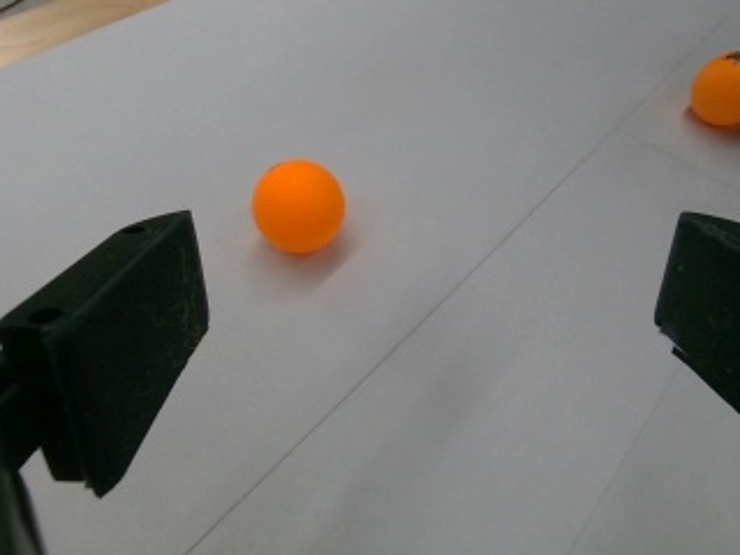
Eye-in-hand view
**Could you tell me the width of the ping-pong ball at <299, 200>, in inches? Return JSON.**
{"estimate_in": 1.5}

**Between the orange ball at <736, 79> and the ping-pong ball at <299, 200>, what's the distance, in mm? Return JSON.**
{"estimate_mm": 247}

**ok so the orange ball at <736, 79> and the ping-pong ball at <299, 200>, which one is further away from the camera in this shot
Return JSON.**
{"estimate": "orange ball"}

